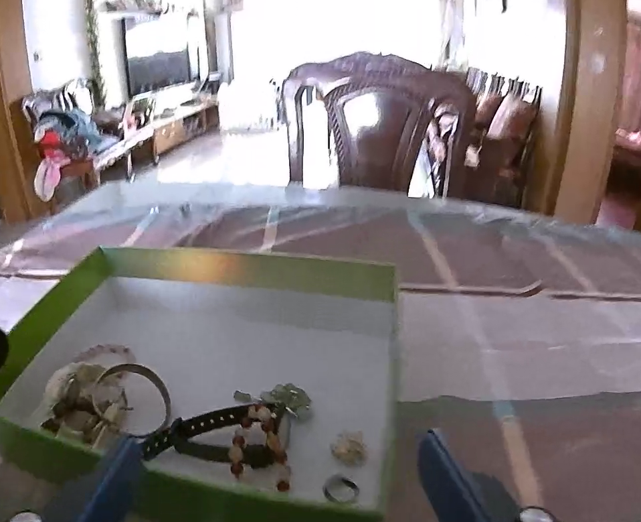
The spot at pixel x=482, y=502 appears at a camera distance of 0.07 metres.
The camera is separated from the spot at pixel x=290, y=239 by 0.52 metres.
The worktop at x=557, y=361 appears at a camera distance of 0.33 metres.
